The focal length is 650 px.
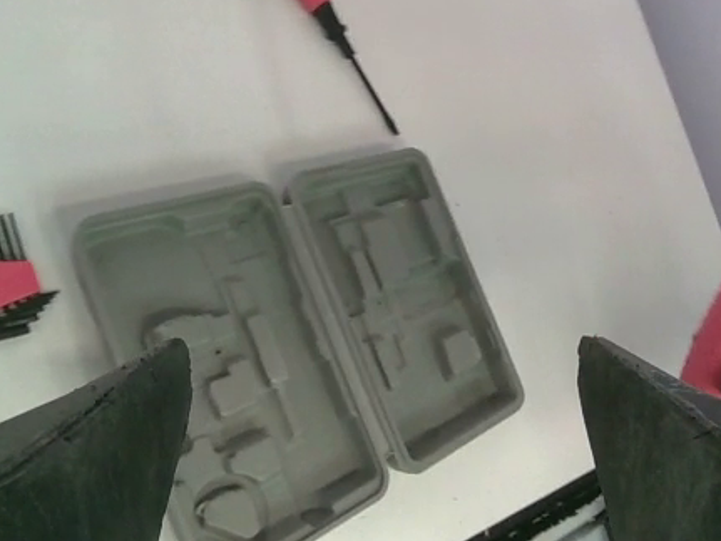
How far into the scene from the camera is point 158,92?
1.319 ft

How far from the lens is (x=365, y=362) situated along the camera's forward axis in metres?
0.40

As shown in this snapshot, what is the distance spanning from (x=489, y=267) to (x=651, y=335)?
204 mm

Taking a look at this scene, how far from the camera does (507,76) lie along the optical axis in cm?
58.8

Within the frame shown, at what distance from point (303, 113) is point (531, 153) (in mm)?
227

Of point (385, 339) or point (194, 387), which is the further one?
point (385, 339)

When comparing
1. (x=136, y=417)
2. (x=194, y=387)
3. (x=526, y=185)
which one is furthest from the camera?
(x=526, y=185)

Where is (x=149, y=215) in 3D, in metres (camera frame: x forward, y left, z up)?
(0.359, 0.114, 0.030)

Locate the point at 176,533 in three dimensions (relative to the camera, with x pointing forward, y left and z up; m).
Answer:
(0.331, 0.093, -0.132)

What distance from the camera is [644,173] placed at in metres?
0.67

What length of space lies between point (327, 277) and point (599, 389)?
0.28 metres

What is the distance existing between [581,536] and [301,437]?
0.820 ft

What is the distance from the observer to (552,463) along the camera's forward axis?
1.606ft

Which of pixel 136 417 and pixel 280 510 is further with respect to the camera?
pixel 280 510

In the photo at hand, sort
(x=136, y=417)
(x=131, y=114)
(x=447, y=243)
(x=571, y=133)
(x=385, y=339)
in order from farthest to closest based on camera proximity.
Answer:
1. (x=571, y=133)
2. (x=447, y=243)
3. (x=385, y=339)
4. (x=131, y=114)
5. (x=136, y=417)

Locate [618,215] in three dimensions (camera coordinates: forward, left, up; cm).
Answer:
(62.2, -25.1, 5.4)

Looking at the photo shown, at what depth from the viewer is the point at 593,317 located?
0.56m

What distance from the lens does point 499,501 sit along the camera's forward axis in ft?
1.49

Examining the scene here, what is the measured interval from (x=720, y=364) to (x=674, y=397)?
0.412ft

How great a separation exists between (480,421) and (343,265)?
0.460 feet

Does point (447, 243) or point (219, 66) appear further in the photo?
point (447, 243)

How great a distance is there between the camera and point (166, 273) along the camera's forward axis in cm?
36.8

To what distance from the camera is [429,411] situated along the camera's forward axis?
0.43 m
